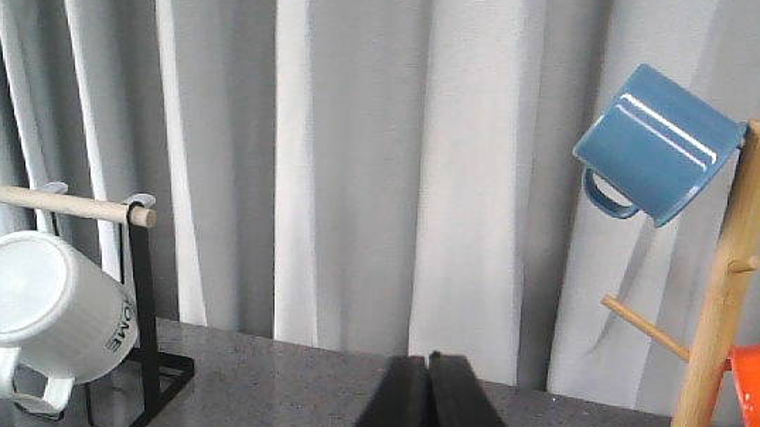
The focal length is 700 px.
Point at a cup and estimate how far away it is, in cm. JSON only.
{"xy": [660, 142], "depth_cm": 37.2}
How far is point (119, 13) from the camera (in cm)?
63.6
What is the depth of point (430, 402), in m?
0.107
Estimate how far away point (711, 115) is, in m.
0.379
